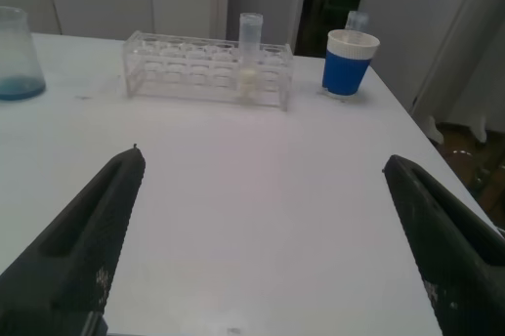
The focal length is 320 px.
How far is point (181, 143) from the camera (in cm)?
39.1
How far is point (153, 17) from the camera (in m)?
1.289
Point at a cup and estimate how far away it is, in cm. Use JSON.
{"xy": [352, 45], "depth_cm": 45.5}
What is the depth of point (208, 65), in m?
0.461
